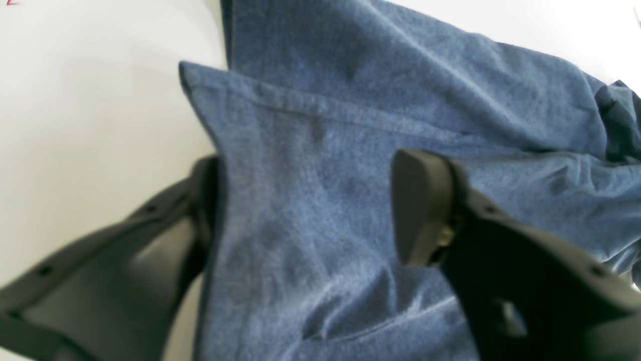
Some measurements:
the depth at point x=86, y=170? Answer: Around 10.9 cm.
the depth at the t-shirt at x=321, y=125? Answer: Around 12.5 cm.
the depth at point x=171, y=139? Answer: Around 12.2 cm.
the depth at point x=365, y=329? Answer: Around 12.6 cm.
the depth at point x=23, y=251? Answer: Around 10.0 cm.
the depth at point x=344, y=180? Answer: Around 14.8 cm.
